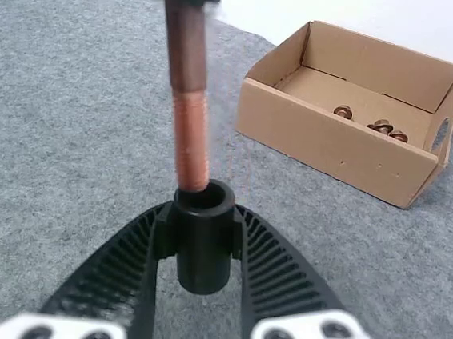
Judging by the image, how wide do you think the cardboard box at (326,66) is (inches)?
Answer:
7.8 inches
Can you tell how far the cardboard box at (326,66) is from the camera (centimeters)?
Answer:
49.2 centimeters
